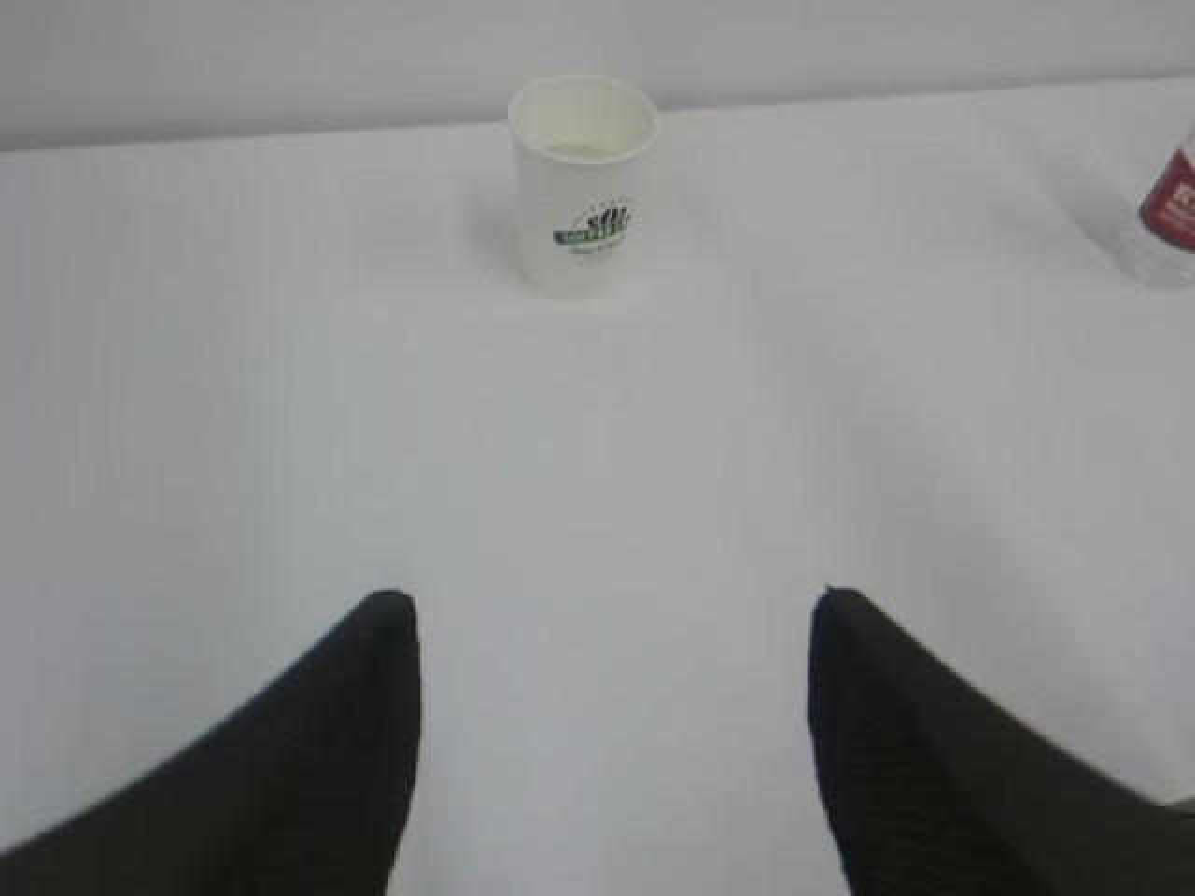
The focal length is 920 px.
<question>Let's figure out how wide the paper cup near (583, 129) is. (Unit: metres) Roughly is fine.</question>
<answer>0.07 metres</answer>
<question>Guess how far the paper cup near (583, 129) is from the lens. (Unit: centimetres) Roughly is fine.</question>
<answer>56 centimetres</answer>
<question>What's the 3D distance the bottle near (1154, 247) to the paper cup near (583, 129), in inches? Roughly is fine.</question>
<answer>15 inches</answer>
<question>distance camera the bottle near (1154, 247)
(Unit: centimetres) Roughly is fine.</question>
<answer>62 centimetres</answer>
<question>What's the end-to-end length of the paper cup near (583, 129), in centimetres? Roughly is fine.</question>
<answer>13 centimetres</answer>
